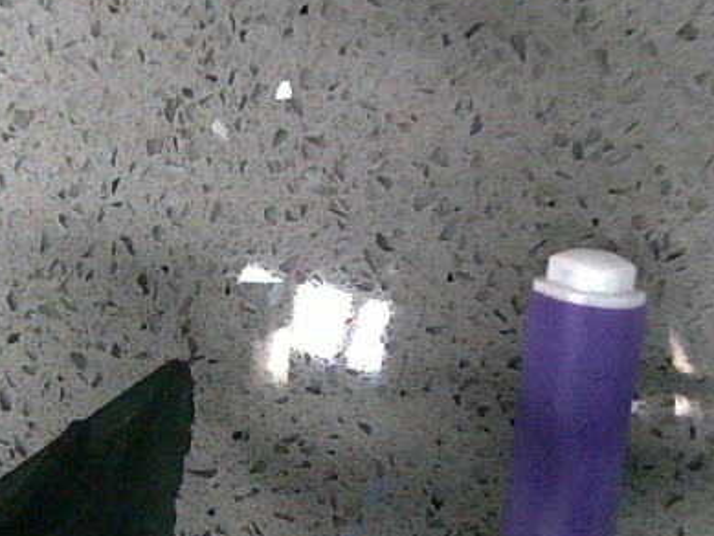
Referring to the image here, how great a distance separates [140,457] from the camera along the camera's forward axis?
8.7 centimetres

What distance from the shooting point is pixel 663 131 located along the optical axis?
10.3cm

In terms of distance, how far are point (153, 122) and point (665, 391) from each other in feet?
0.283

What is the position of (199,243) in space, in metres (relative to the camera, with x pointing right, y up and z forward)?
(-0.023, 0.004, 0.112)

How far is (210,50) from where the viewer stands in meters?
0.110

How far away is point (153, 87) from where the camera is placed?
0.365ft

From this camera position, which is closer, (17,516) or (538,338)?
(17,516)

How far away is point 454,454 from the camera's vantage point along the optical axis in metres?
0.111

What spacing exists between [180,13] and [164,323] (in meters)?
0.046

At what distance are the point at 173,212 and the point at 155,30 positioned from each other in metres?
0.027

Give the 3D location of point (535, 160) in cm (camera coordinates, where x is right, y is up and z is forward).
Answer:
(2.6, 1.6, 10.5)

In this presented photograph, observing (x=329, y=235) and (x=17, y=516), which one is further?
(x=329, y=235)

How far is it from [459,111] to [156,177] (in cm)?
4.6

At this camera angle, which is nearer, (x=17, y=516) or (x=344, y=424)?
(x=17, y=516)

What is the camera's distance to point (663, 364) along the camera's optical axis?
10.5 centimetres

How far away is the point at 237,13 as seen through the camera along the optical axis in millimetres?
109

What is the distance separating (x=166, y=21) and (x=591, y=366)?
0.259 feet

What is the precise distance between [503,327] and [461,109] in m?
0.033

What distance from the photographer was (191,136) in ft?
0.365

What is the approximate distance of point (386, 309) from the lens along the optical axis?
11.0cm

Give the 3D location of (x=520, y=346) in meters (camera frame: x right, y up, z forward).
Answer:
(0.024, -0.012, 0.108)
